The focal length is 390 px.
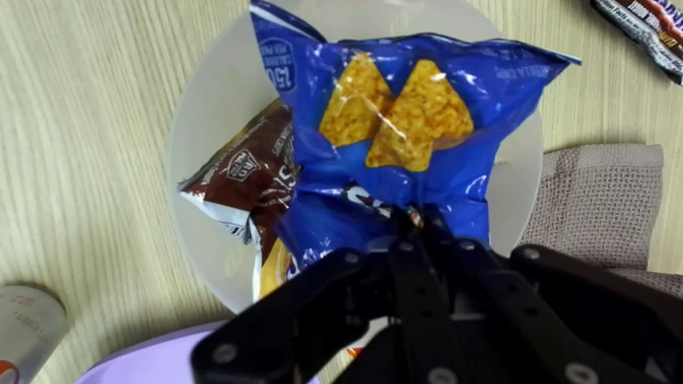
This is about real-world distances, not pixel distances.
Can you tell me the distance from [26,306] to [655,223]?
1.651 feet

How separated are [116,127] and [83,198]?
2.10 inches

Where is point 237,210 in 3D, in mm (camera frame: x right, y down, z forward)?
(-50, 9, 184)

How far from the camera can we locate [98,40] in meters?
0.23

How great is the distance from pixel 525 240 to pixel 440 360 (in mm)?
287

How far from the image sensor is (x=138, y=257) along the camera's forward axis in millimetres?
277

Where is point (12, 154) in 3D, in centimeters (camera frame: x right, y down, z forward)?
(-20.5, -2.3, 24.2)

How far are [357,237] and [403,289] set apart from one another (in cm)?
4.8

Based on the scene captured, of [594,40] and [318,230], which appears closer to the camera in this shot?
[318,230]

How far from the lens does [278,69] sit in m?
0.14

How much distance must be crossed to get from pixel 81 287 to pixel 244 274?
5.77 inches

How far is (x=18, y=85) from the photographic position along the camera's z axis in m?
0.23

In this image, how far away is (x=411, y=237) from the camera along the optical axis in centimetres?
13.7

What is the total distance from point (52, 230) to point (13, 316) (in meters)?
0.06

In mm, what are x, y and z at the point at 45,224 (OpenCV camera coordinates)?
(-197, 21, 258)

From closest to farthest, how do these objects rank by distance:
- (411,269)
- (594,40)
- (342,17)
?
(411,269) → (342,17) → (594,40)

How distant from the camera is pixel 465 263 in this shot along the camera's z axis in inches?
4.70

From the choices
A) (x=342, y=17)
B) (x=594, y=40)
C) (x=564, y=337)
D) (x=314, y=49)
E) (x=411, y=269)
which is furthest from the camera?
(x=594, y=40)

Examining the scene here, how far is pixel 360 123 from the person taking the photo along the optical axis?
5.59 inches

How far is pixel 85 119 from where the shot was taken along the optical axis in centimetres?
24.4

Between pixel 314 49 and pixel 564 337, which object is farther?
pixel 314 49

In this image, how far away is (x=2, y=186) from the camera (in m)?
0.25

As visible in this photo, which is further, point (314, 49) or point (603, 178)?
point (603, 178)
